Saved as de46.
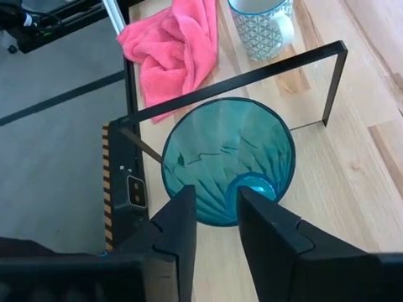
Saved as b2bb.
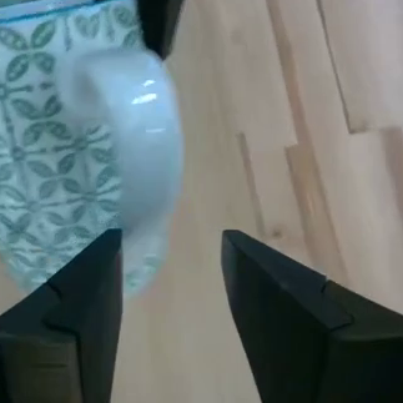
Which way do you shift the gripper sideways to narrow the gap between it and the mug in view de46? right
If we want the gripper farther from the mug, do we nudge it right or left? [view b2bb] right
